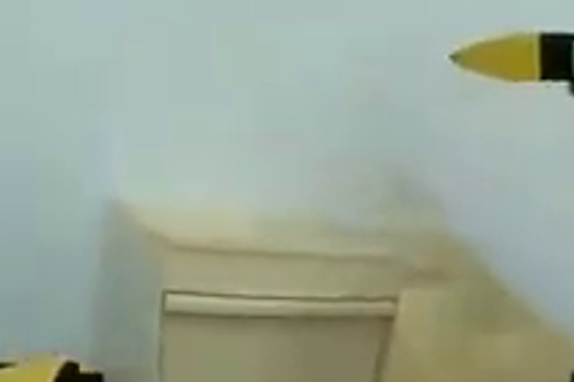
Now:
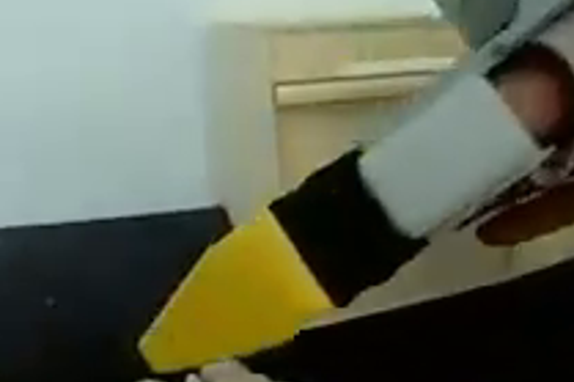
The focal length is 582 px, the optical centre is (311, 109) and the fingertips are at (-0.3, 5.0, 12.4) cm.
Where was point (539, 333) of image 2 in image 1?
out of view
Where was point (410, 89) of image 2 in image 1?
[289, 313]
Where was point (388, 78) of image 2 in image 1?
[270, 301]
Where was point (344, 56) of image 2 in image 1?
[233, 277]
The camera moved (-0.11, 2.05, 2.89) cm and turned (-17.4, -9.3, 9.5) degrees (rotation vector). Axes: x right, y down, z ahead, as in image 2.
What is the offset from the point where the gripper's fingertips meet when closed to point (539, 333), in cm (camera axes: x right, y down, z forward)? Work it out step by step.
In image 1: out of view, so can't triangulate
Depth by eye ~ 24.7 cm
Right of the camera ~ 10.9 cm
Down from the camera ~ 10.7 cm
From the fingertips = (right, down, depth) - fingertips = (10.9, 10.7, 24.7) - (-0.3, 5.0, 12.4) = (11.2, 5.7, 12.3) cm
Between the fingers? no
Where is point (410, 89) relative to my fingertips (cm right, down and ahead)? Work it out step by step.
In image 1: (289, 313)
Lens distortion: too large to triangulate
Depth by eye ~ 26.6 cm
Right of the camera = (x - centre x) * depth / focal length = (410 - 311) * 26.6 / 582 = 4.5 cm
Down from the camera = (y - centre y) * depth / focal length = (89 - 109) * 26.6 / 582 = -0.9 cm
From the fingertips = (right, down, depth) - fingertips = (4.5, -0.9, 26.6) - (-0.3, 5.0, 12.4) = (4.8, -5.9, 14.2) cm
Between the fingers? no
